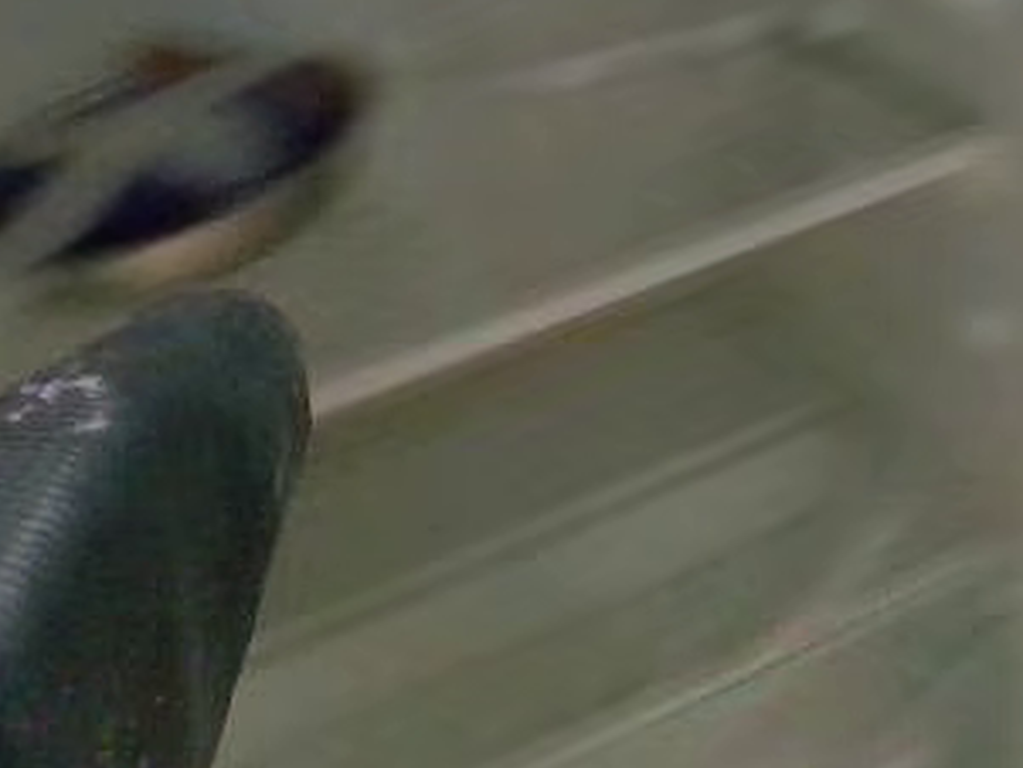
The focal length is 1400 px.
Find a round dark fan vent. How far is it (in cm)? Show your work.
Location: (134, 158)
Endpoints: (11, 268), (349, 57)
Size in pixels = √((349 − 11)² + (268 − 57)²) = 398 px
True size ≈ 14.8 cm
Depth = focal length × true size ÷ size in pixels = 1400 × 14.8 ÷ 398 = 52.1 cm
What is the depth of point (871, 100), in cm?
49.7
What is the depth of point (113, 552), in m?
0.069
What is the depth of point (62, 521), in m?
0.066
